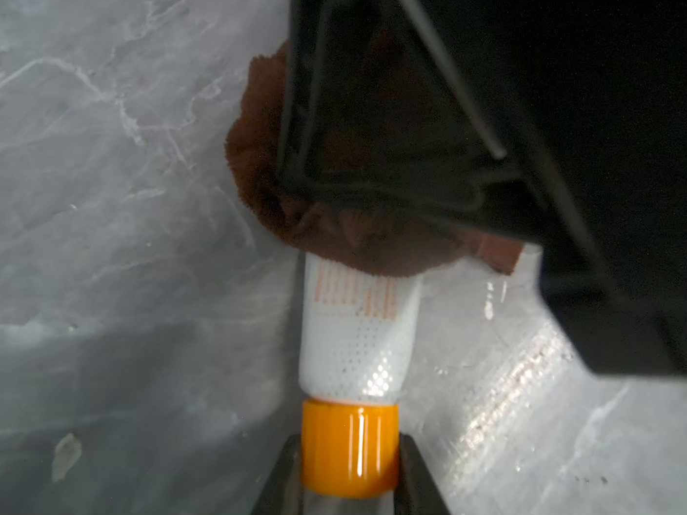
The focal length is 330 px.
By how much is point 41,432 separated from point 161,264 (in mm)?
63

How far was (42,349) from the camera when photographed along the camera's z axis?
116 mm

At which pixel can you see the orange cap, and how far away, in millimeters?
(348, 443), 85 millimeters

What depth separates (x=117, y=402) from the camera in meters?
0.11

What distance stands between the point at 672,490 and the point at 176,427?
0.525 ft

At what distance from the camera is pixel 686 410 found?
0.337ft

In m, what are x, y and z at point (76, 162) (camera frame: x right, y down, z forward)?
(-0.101, -0.034, 0.129)

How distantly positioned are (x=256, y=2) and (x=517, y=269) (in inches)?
5.75

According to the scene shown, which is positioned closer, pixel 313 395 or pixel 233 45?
pixel 313 395

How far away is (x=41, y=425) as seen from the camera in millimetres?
111

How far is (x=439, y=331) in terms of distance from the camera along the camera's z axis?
0.363 ft

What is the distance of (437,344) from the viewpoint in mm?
110

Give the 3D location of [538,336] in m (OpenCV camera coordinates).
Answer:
(0.067, 0.026, 0.109)

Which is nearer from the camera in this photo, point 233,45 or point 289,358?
point 289,358

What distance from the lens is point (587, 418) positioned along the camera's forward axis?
0.339 feet

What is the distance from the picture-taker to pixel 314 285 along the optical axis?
101mm

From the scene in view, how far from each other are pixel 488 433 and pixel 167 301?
116 millimetres
